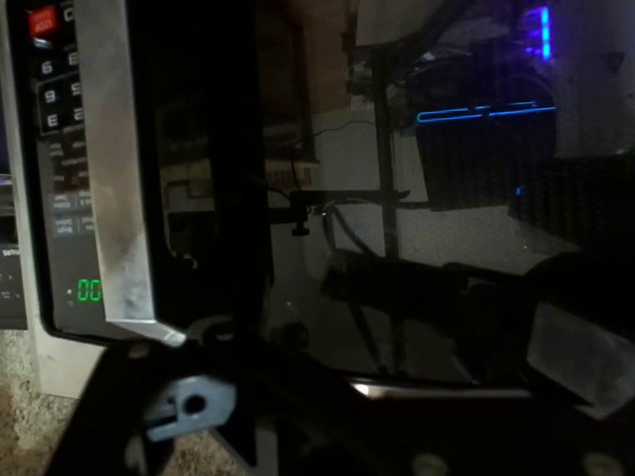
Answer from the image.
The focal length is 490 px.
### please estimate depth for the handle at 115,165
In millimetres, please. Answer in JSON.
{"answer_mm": 168}

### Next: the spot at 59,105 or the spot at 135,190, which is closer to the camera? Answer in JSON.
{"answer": "spot at 135,190"}

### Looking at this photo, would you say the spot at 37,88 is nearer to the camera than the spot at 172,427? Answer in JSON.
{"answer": false}

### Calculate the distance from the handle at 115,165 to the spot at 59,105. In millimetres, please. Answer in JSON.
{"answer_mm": 99}

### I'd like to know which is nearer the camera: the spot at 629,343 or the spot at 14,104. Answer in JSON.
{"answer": "spot at 629,343"}

